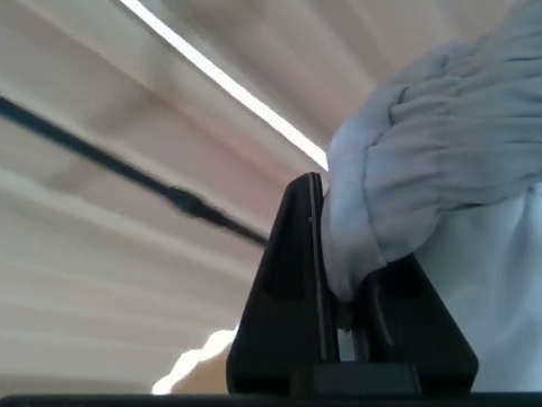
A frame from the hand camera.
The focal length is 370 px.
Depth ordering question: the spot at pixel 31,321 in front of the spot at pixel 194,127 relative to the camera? No
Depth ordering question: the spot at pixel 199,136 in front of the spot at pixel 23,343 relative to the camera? Yes
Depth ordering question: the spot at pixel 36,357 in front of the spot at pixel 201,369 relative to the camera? Yes
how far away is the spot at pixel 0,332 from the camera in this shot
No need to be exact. ~104 centimeters
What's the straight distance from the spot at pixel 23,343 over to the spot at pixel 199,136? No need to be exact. ~83 centimeters
